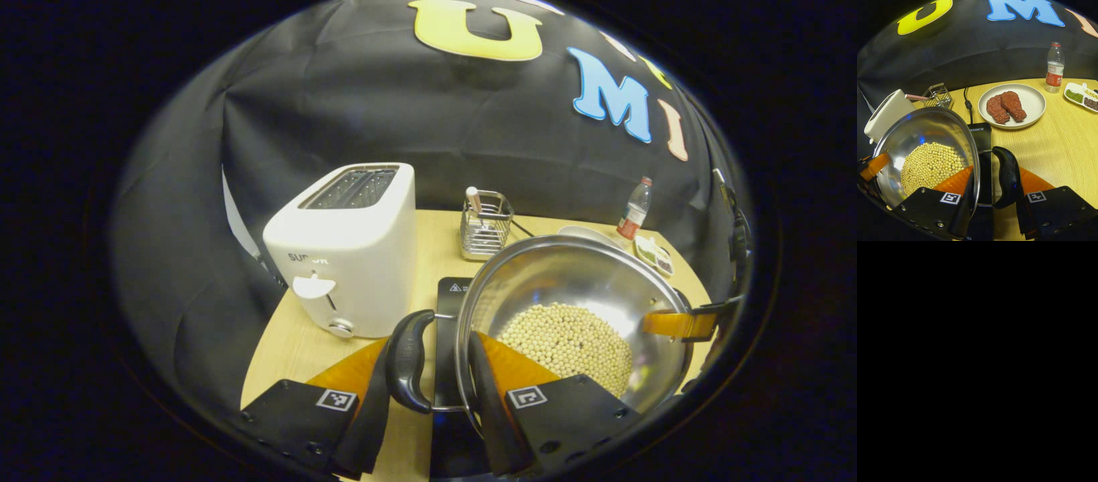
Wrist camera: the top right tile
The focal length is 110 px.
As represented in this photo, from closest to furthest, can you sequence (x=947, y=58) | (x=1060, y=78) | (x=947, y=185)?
(x=947, y=185), (x=1060, y=78), (x=947, y=58)

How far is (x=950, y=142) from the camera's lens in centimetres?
20.9

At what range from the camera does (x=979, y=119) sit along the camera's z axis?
333 mm

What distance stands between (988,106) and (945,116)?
0.180 metres

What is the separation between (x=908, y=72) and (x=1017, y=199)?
0.586 m

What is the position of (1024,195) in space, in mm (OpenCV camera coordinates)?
(34, 68, 59)

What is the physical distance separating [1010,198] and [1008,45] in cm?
50.3

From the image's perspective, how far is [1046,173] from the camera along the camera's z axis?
6.58 inches

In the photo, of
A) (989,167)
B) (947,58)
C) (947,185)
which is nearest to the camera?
(947,185)

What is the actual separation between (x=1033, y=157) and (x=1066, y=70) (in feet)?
1.657

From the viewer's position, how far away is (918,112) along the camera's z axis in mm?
213

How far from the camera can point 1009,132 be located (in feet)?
0.906

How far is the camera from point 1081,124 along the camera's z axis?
0.200 meters

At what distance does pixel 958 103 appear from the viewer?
424mm

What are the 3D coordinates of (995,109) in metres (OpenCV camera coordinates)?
(0.053, -0.038, 0.318)

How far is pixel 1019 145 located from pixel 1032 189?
18.5 cm

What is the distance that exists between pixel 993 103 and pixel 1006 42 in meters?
0.303

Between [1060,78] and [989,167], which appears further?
[1060,78]

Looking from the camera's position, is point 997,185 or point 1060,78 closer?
point 997,185

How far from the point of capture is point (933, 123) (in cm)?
21.6

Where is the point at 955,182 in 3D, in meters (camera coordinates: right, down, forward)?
(-0.025, 0.071, 0.092)

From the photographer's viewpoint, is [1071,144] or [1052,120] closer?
[1071,144]

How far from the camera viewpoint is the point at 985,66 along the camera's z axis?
0.416 metres
